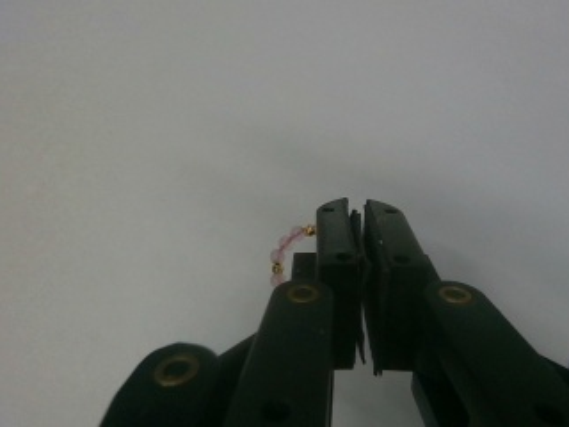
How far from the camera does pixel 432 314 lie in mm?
65

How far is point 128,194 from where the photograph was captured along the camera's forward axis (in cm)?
17.4

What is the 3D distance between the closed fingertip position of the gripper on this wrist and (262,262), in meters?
0.049

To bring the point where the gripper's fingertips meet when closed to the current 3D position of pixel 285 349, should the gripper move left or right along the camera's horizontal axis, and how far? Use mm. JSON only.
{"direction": "left", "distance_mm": 18}

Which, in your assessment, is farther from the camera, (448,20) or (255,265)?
(448,20)

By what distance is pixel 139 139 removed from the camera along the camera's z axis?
0.612ft

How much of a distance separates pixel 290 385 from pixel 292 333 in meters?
0.011

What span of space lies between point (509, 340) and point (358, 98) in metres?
0.141

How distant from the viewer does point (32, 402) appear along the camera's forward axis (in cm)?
14.3

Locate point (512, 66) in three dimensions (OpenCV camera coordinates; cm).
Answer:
(10.6, -6.8, 17.1)

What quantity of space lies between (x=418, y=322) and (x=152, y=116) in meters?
0.163

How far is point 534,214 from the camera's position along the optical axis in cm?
14.1

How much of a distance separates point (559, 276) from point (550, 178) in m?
0.041

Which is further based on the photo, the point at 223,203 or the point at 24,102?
the point at 24,102

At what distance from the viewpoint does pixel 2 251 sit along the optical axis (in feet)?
0.564

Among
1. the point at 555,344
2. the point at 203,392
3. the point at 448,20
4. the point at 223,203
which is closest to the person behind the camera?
the point at 203,392

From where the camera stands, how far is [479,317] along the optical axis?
0.204 ft

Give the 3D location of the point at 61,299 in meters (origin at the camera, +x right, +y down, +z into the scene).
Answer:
(-0.087, 0.034, 0.158)

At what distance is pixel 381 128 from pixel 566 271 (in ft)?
0.297

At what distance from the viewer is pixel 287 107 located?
181 mm

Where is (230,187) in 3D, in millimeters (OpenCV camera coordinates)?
(-23, -11, 167)

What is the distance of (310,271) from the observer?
87 mm

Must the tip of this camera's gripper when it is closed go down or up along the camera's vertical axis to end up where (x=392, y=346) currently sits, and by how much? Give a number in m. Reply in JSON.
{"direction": "down", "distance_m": 0.020}

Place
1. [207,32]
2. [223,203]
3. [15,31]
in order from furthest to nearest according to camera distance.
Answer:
[15,31] → [207,32] → [223,203]

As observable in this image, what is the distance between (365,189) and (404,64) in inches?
2.77

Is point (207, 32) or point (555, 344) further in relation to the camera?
point (207, 32)

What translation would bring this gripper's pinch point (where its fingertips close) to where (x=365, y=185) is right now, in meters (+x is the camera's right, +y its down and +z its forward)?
(0.015, -0.018, 0.047)
